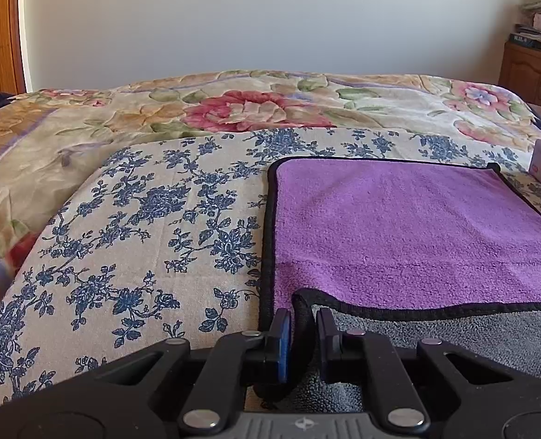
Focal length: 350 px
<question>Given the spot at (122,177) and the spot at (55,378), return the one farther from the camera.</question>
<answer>The spot at (122,177).</answer>
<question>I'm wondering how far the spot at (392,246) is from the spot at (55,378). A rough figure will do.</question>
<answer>It comes to 23 centimeters.</answer>
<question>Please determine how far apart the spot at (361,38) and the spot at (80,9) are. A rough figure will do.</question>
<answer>Somewhere around 131 centimeters.</answer>
